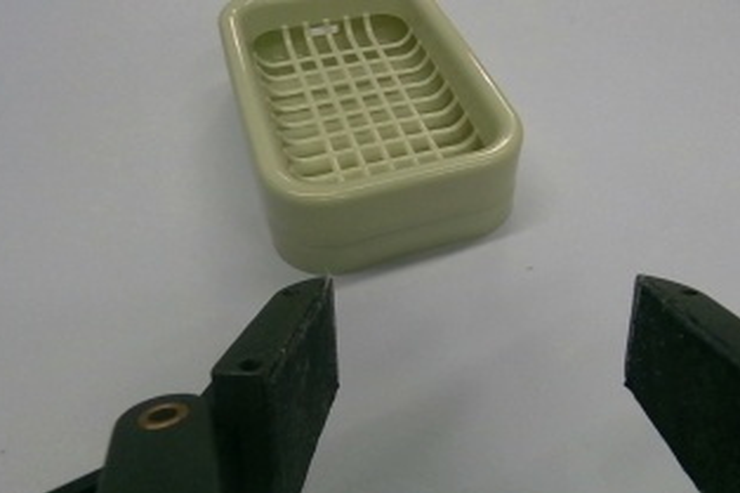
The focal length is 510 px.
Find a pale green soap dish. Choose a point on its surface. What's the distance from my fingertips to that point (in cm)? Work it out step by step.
Where the fingertips would meet: pixel (472, 317), depth ≈ 11.4 cm
Pale green soap dish: pixel (385, 128), depth ≈ 18.4 cm
Ahead = object depth - fingertip depth = 18.4 - 11.4 = 7.0 cm
Right of the fingertips ≈ -2.5 cm
Down from the fingertips ≈ -6.3 cm
Distance = sqrt(ahead^2 + right^2 + down^2) = sqrt(7.0^2 + (-2.5)^2 + (-6.3)^2) = 9.7 cm
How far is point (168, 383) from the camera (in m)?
0.14
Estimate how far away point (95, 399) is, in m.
0.14
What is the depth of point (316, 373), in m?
0.09
